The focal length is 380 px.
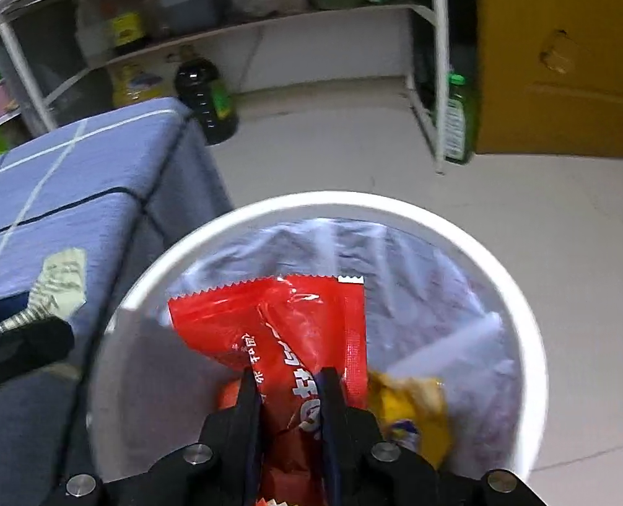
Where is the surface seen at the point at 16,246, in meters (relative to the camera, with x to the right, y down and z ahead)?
(-0.251, -0.011, 0.256)

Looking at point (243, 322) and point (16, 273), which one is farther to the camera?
point (16, 273)

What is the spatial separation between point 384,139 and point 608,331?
0.783 metres

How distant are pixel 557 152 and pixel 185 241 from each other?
110.2cm

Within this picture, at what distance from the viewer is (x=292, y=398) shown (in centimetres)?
10.3

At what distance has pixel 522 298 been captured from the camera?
178mm

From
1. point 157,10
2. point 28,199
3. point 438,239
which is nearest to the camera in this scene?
point 438,239

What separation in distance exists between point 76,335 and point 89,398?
38mm

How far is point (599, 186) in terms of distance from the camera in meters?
0.841

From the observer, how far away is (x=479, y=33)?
2.432 ft

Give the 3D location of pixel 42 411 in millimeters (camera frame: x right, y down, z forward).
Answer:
(-140, 80, 149)

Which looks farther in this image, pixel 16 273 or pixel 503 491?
pixel 16 273

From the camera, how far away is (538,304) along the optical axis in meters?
0.631

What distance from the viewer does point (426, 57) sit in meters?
0.968

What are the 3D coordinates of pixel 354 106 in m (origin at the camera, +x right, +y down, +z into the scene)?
(0.152, -0.506, 1.244)

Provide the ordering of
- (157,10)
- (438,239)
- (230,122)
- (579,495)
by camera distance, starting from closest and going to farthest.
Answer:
(438,239) < (579,495) < (157,10) < (230,122)

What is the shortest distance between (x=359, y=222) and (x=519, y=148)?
3.019 feet

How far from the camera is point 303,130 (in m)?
1.170

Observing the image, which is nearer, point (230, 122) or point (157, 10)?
point (157, 10)

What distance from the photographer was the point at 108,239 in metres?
0.239

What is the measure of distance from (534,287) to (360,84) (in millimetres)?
882

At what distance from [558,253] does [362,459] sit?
2.714ft

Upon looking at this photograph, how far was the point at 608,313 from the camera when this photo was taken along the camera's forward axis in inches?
22.99
